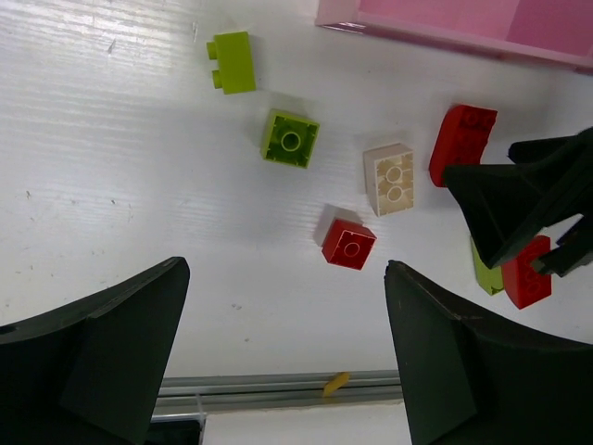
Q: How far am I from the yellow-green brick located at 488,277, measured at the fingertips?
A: about 27.2 cm
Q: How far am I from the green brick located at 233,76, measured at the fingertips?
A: about 12.2 cm
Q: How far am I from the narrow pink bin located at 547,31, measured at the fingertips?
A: about 27.6 cm
